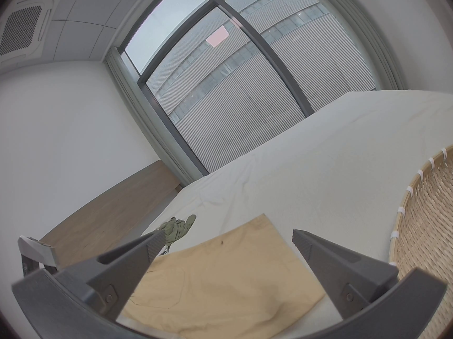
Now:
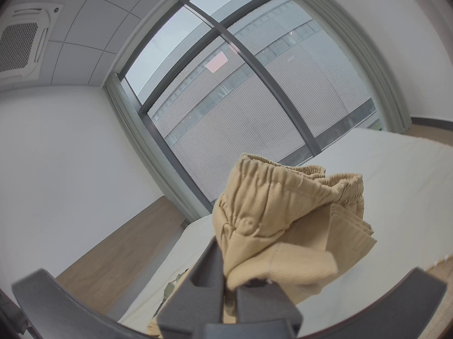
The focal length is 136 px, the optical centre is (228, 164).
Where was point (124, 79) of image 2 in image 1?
[124, 52]
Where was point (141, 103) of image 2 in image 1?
[140, 74]
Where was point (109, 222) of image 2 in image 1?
[105, 180]
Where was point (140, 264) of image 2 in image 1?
[132, 220]
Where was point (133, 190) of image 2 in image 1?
[130, 153]
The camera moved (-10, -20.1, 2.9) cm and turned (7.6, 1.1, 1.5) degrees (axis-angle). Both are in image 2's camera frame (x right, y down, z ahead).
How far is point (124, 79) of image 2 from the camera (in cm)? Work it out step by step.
In image 1: (124, 52)
Lens distortion: too large to triangulate
Depth by eye ≈ 160.8 cm
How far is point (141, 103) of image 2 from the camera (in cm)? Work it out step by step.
In image 1: (140, 74)
Lens distortion: too large to triangulate
Depth by eye ≈ 166.5 cm
